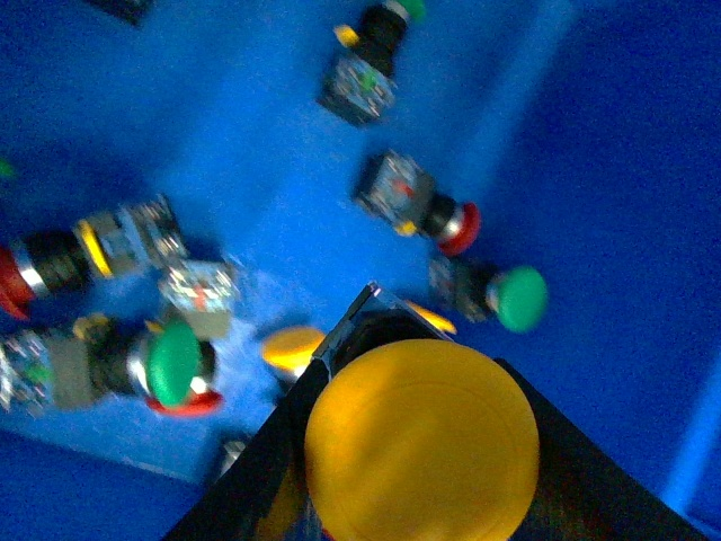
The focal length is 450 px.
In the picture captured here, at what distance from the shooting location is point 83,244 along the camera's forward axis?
0.599 feet

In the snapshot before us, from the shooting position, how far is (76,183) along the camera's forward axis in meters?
0.206

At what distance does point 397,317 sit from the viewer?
0.336 feet

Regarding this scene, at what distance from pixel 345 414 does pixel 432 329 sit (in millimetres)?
36

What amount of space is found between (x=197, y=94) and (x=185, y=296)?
10.5 centimetres

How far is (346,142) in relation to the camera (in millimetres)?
270

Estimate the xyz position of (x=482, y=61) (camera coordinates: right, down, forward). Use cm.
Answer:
(8.5, -15.1, 31.3)

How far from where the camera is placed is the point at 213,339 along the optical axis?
0.243m

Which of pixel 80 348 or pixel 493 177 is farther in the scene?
pixel 493 177

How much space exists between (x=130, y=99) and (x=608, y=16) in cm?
31.5

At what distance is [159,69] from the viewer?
22.0 centimetres

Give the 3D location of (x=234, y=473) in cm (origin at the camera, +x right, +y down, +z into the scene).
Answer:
(-1.9, 2.9, 6.6)

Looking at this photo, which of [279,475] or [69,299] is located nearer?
[279,475]

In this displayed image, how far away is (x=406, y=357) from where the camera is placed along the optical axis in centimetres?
7.4

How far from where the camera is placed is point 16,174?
0.196 meters

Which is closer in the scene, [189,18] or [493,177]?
[189,18]

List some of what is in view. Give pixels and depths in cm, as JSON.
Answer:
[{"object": "red button", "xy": [427, 205], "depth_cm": 26.9}]
